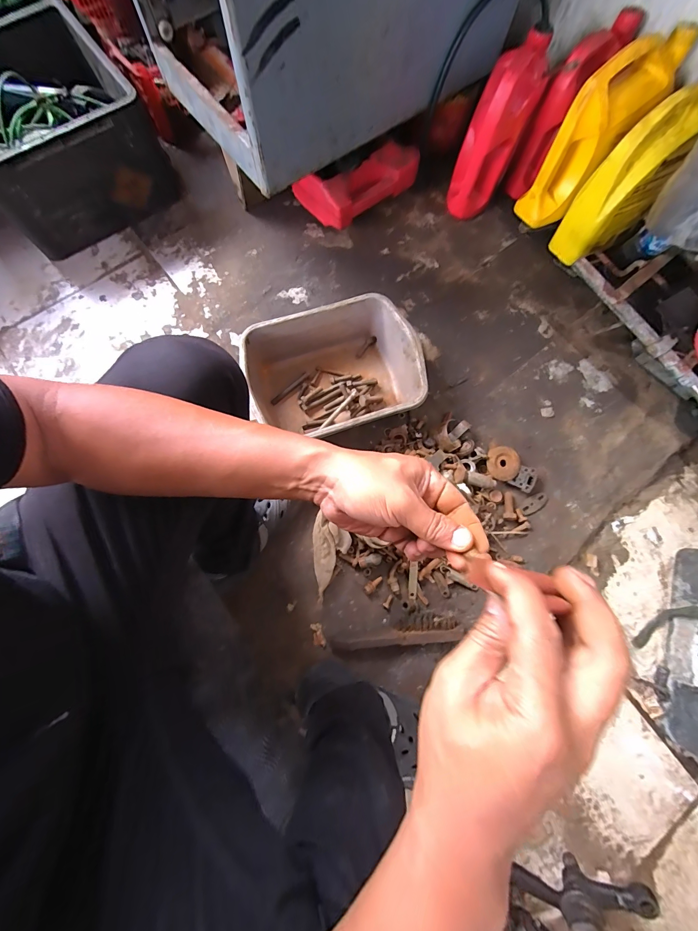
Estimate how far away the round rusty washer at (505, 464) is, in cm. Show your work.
Edge pixels: (503, 446), (503, 482)
Physical size ≈ 7.6 cm
Size in the image = 482 − 446 = 36 px
Focal length ≈ 340 px
Depth = focal length × physical size / size in the image = 340 × 7.6 / 36 = 71.8 cm
